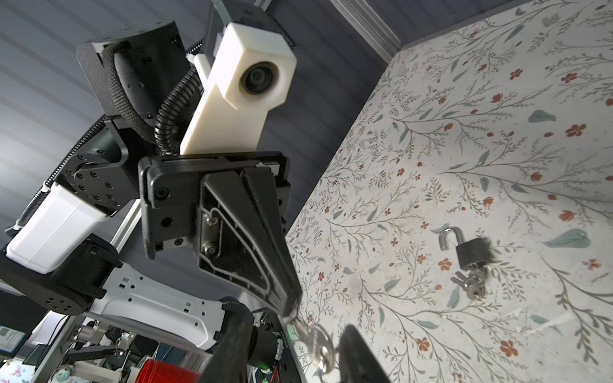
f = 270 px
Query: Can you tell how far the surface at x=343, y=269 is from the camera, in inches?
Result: 19.9 in
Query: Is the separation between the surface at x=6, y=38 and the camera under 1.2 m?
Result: Yes
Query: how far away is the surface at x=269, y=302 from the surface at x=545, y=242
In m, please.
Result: 0.302 m
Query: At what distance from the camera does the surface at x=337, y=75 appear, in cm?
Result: 78.7 cm
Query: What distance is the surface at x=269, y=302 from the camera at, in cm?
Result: 13.5 cm
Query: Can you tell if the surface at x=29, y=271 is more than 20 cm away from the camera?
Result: Yes
